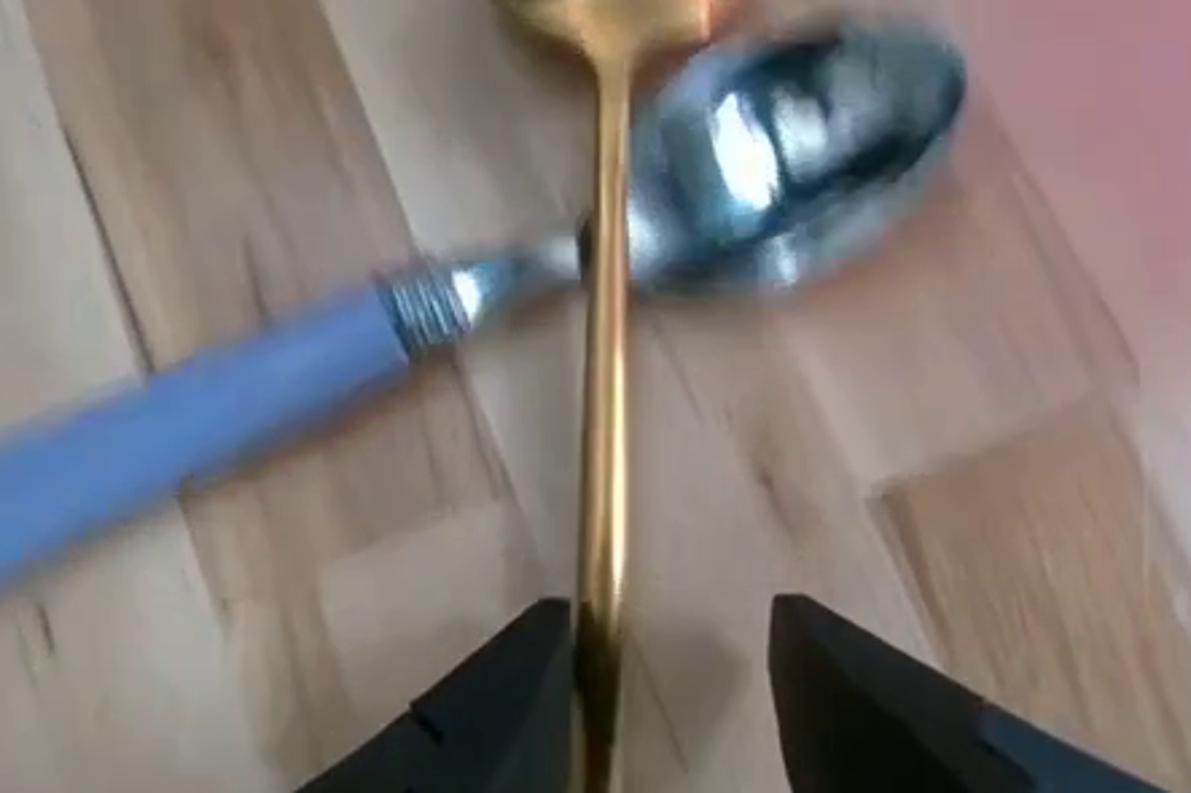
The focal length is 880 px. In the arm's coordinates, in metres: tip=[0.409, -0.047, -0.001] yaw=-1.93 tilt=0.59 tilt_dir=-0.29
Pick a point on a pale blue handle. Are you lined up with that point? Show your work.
Pale blue handle: pixel (151, 458)
Where the gripper would land: (677, 638)
Offset right in the picture ≈ -0.070 m
Offset up in the picture ≈ 0.023 m
Picture right, in the arm's axes = (cos(yaw), sin(yaw)) = (cos(-1.93), sin(-1.93)) = (-0.352, -0.936)
Picture up, in the arm's axes = (-sin(yaw), cos(yaw)) = (0.936, -0.352)
Move = offset right × picture right + offset up × picture up = -0.070 × (-0.352, -0.936) + 0.023 × (0.936, -0.352) = (0.046, 0.057) m
New position = tip + move = (0.409, -0.047) + (0.046, 0.057) = (0.455, 0.010) m
Distance to move = √(0.046² + 0.057²) = 0.073 m
Lined up (within 0.02 m)? 0.073 ≥ 0.02, so no
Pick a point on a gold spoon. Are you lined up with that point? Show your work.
Gold spoon: pixel (598, 404)
Where the gripper would land: (677, 638)
Offset right in the picture ≈ -0.010 m
Offset up in the picture ≈ 0.030 m
Picture right, in the arm's axes = (cos(yaw), sin(yaw)) = (cos(-1.93), sin(-1.93)) = (-0.352, -0.936)
Picture up, in the arm's axes = (-sin(yaw), cos(yaw)) = (0.936, -0.352)
Move = offset right × picture right + offset up × picture up = -0.010 × (-0.352, -0.936) + 0.030 × (0.936, -0.352) = (0.032, -0.001) m
New position = tip + move = (0.409, -0.047) + (0.032, -0.001) = (0.441, -0.048) m
Distance to move = √(0.032² + (-0.001)²) = 0.032 m
Lined up (within 0.02 m)? 0.032 ≥ 0.02, so no
